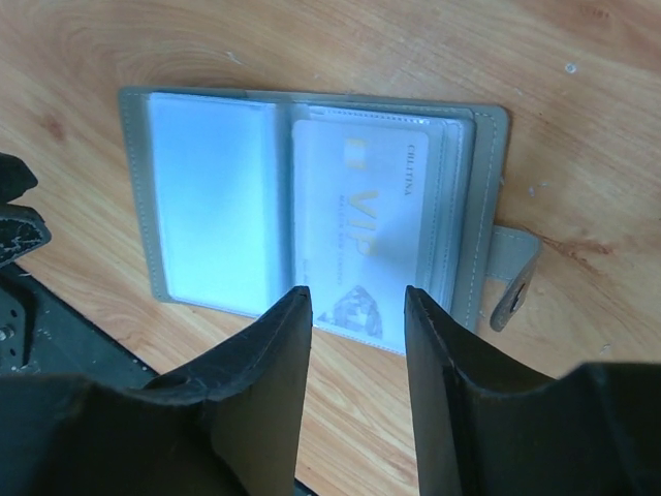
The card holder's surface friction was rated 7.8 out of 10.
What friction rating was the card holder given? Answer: It was rated 7.8 out of 10.
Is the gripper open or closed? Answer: The gripper is open.
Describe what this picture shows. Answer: An open grey card holder with clear sleeves and a pale card in it lies on a wooden surface, with dark gripper fingers in front of it.
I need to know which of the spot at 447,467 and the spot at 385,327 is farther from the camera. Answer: The spot at 385,327
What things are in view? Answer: Card holder, pale card, wooden surface, gripper fingers, black object at left
